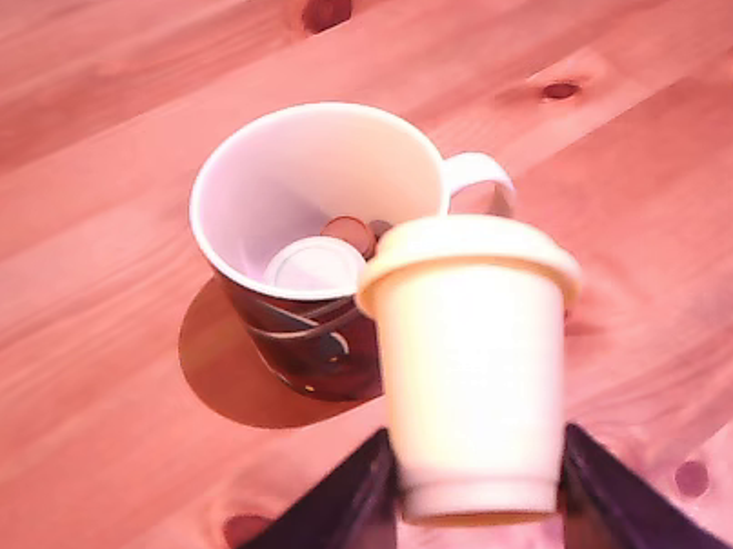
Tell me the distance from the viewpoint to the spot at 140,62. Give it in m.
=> I'd estimate 0.423 m.
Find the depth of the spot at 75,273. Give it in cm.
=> Its depth is about 35.0 cm.
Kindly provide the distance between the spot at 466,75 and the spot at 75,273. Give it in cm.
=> Best guess: 20.2 cm.
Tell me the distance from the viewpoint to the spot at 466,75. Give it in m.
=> I'd say 0.404 m.
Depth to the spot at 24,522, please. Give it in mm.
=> 290 mm or so.
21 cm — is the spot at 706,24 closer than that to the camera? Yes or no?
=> no
